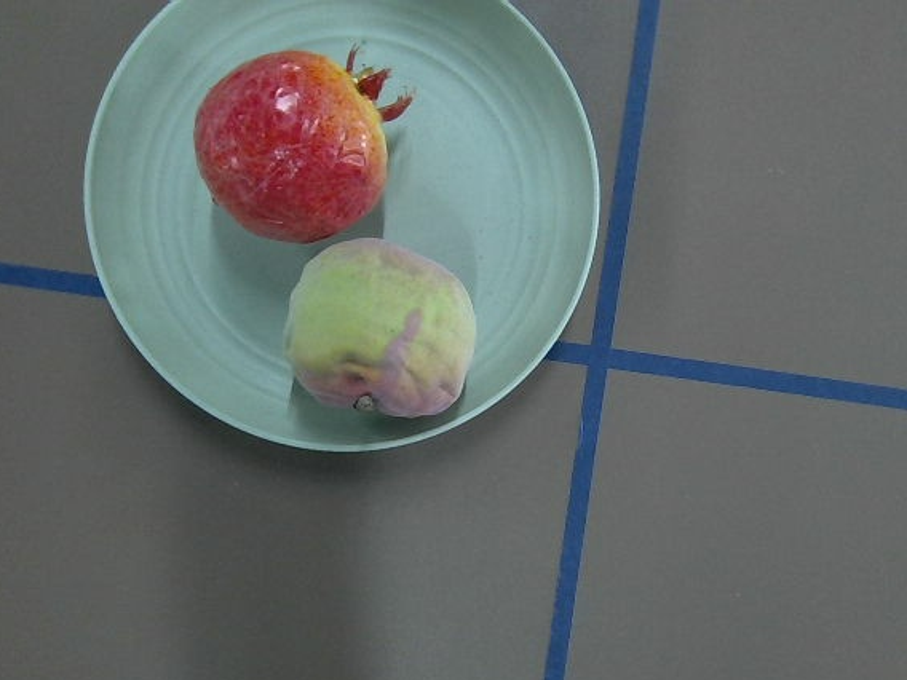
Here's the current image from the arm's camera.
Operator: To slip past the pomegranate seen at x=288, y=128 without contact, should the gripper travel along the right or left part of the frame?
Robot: right
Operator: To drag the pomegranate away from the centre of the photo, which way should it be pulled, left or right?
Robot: left
